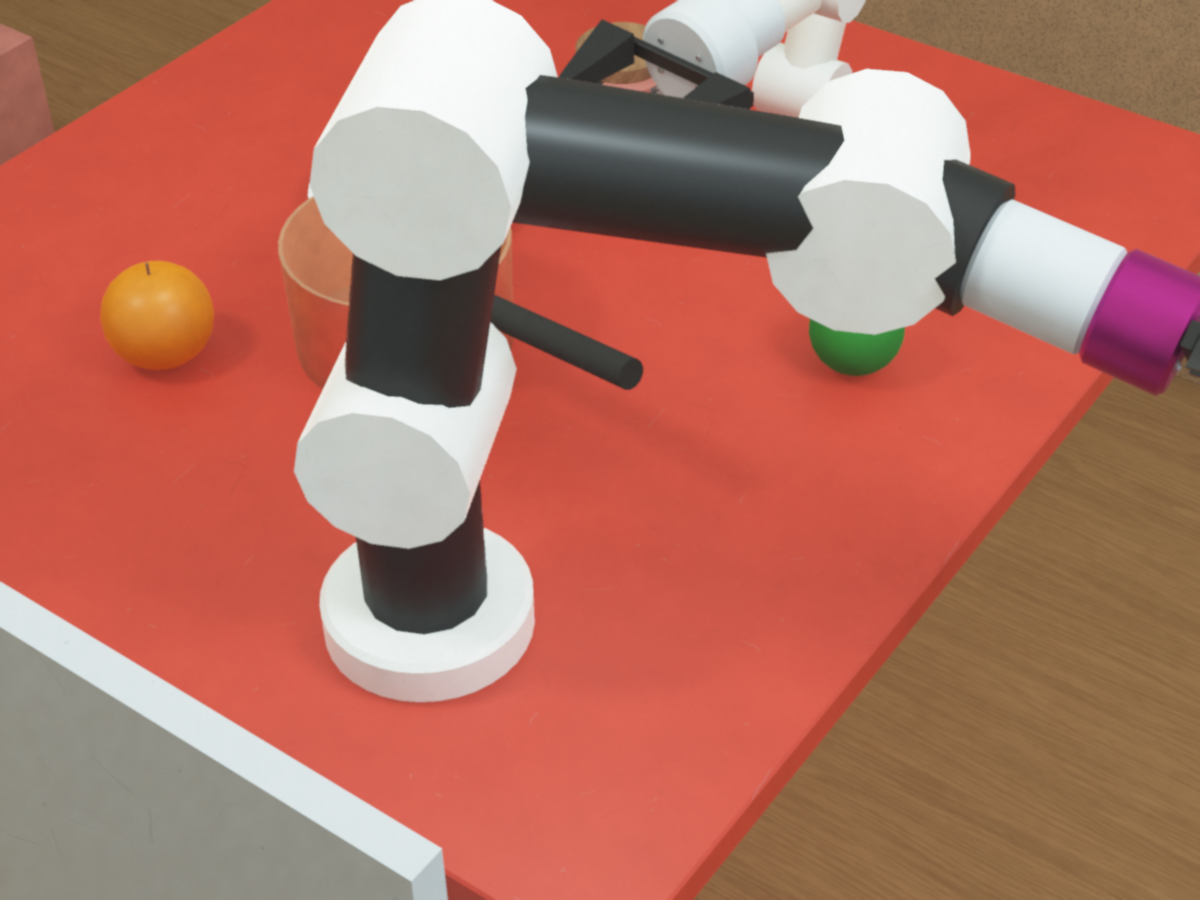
Tell me the distance between the camera and the spot at pixel x=1173, y=320.
(A) 2.73 metres
(B) 1.03 metres
(C) 4.44 metres
(D) 1.68 metres
Answer:
(B) 1.03 metres
Camera distance of the spot at pixel x=787, y=538?
(A) 0.86 metres
(B) 0.55 metres
(C) 1.34 metres
Answer:
(C) 1.34 metres
Please determine how far apart the spot at pixel x=615, y=423 and the spot at pixel x=787, y=538 are.
(A) 0.09 metres
(B) 0.05 metres
(C) 0.31 metres
(D) 0.17 metres
Answer:
(D) 0.17 metres
Work out how far the spot at pixel x=698, y=224 is from the camera's viewpoint.
(A) 0.64 metres
(B) 1.05 metres
Answer:
(B) 1.05 metres
If I'm looking through this camera, how far away is the spot at pixel x=265, y=356?
(A) 2.23 metres
(B) 1.49 metres
Answer:
(B) 1.49 metres
